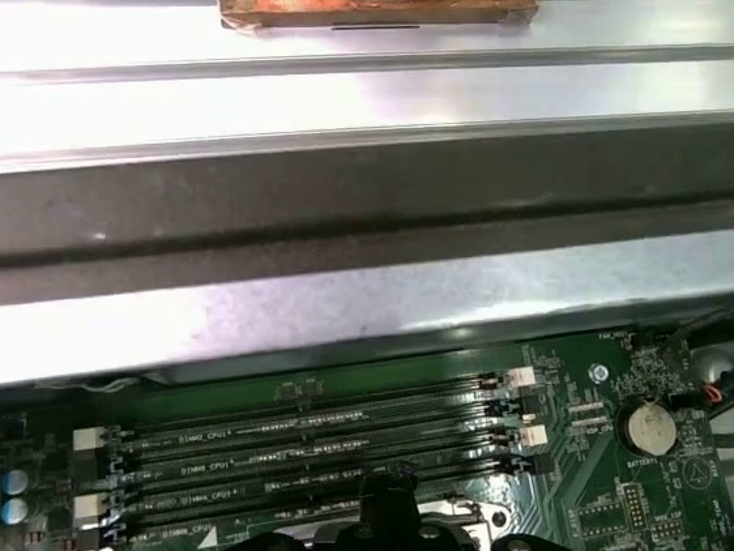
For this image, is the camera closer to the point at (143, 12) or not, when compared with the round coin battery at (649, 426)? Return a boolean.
False
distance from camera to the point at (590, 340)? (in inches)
8.4 inches.
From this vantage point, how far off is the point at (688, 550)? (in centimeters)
19.6 centimeters.
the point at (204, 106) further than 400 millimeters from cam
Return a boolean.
False
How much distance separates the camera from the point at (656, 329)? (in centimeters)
21.7 centimeters.
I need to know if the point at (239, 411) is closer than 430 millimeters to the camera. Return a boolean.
True
